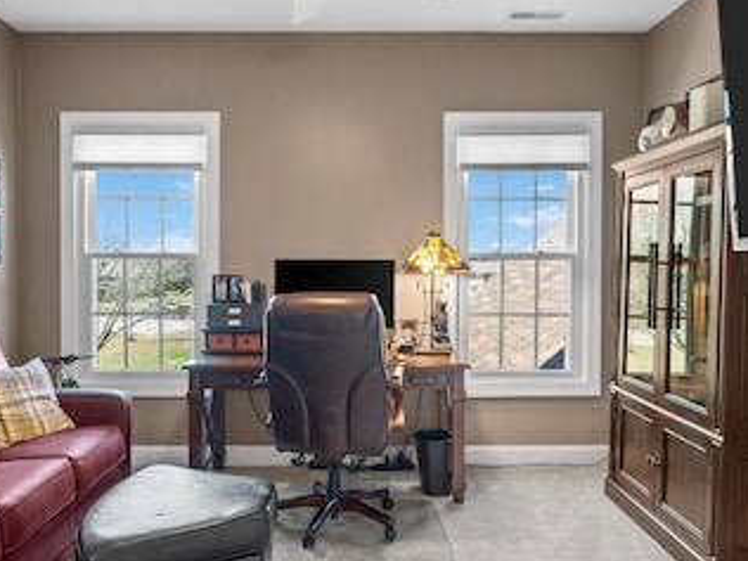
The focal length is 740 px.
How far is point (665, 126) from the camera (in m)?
3.568
